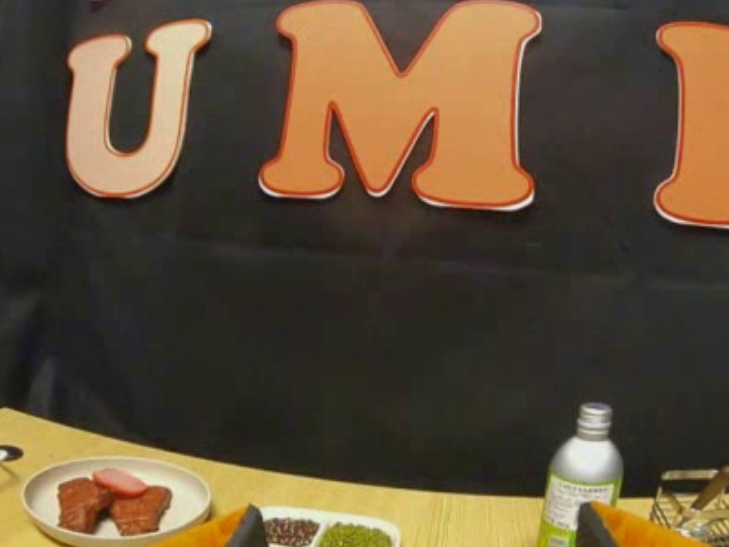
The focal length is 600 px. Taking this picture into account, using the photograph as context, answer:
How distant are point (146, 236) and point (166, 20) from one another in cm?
43.0

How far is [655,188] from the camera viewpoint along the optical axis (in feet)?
2.236

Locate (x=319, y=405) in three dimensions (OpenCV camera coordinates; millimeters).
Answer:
(-66, 215, 833)

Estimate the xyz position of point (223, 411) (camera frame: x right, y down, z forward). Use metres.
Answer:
(-0.223, 0.244, 0.893)

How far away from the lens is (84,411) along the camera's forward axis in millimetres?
1032

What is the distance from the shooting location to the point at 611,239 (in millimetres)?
700

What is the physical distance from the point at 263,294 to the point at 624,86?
1.955 ft

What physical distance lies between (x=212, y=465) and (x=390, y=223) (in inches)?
17.18

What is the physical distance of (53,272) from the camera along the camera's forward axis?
1.024 metres

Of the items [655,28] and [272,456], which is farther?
[272,456]

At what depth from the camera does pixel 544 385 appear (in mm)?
730

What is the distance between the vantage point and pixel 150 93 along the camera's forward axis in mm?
918

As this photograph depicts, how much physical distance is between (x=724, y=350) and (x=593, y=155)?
0.336 metres

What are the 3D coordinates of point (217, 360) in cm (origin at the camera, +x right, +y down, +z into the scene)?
(-22.6, 15.1, 88.9)

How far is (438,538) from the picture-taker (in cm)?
53.6

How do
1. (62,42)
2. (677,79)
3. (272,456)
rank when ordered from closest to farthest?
(677,79) → (272,456) → (62,42)

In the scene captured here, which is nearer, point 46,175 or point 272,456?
point 272,456

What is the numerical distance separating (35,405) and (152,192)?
60.2 cm

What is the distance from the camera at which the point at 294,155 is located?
2.720 ft

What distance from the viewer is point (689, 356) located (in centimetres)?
67.3

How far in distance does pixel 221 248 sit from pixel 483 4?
0.552 meters

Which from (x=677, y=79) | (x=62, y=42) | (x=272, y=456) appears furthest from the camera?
(x=62, y=42)
